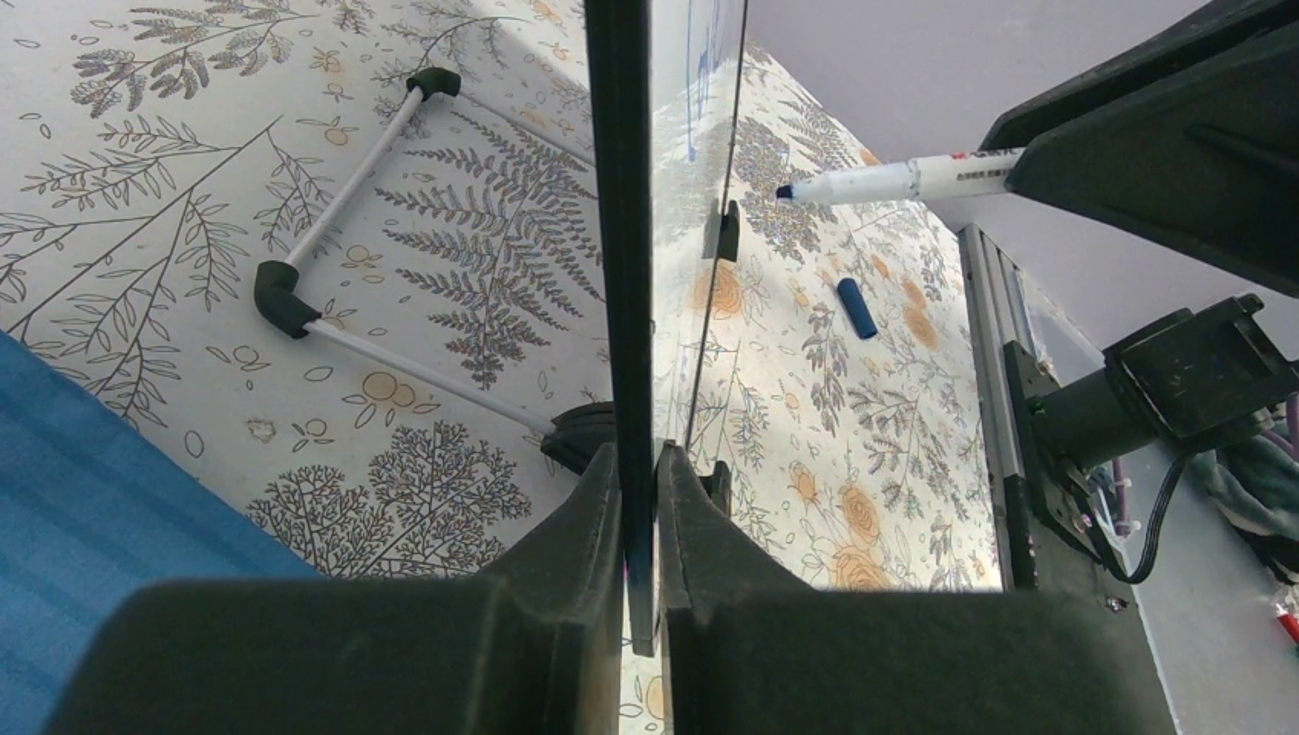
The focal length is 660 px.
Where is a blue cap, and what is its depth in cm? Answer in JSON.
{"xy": [858, 307], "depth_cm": 43.3}
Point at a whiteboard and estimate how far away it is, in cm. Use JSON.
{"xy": [618, 231], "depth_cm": 7.9}
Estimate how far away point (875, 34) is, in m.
0.648
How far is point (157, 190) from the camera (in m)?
0.196
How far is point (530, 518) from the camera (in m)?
0.213
